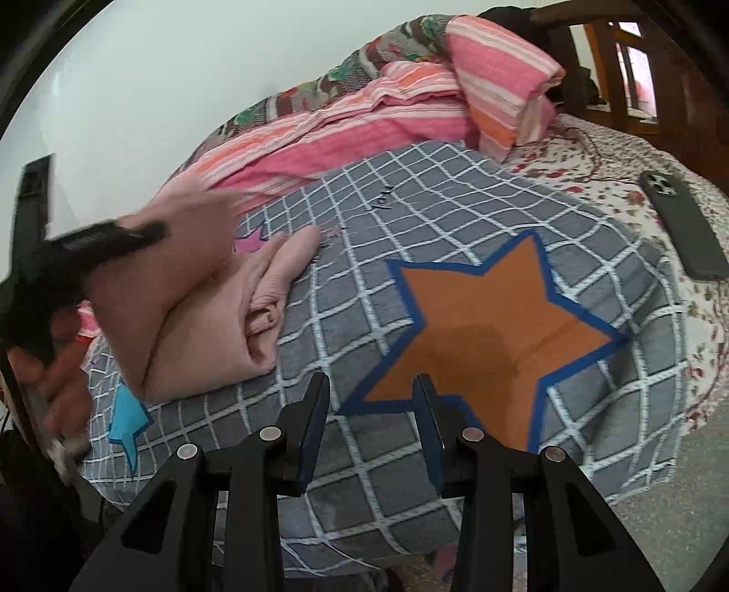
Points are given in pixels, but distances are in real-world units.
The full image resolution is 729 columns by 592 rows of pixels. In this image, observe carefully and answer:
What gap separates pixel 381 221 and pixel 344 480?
26.6cm

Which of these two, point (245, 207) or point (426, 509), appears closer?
point (426, 509)

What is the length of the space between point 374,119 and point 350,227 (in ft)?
0.915

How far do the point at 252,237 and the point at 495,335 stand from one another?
17.91 inches

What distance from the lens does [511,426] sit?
5.57 inches

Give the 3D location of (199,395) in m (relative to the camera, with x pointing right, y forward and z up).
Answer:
(-0.154, 0.214, -0.077)

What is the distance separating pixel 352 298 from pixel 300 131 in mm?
454

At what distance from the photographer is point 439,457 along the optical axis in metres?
0.071

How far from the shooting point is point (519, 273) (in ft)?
0.567

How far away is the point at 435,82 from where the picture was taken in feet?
1.272

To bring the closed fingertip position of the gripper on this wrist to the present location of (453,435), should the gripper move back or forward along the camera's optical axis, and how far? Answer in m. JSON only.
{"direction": "back", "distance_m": 0.051}

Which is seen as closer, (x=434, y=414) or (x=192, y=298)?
(x=434, y=414)

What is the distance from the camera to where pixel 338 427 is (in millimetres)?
167

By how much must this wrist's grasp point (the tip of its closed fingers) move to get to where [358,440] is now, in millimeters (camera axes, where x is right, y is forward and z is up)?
(-8, 32, -44)

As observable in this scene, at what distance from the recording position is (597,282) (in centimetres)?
14.5

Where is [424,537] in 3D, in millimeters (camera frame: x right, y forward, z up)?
(32, 120, -130)

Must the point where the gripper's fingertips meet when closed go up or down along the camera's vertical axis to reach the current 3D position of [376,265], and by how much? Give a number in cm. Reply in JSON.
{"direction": "up", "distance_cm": 7.4}

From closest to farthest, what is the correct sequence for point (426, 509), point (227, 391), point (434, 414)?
point (434, 414) < point (426, 509) < point (227, 391)

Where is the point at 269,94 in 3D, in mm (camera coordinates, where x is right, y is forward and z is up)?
(-274, 563, 588)

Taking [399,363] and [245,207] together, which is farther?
[245,207]

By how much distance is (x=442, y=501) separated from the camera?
0.129m

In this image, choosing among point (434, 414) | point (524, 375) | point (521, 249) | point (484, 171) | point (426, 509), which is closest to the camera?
point (434, 414)

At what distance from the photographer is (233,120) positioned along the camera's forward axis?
1.866 feet

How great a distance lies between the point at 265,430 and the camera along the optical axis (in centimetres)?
7.5

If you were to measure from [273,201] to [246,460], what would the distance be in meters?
0.531

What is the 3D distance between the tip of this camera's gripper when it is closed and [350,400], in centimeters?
4.9

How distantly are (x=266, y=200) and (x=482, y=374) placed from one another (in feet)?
1.796
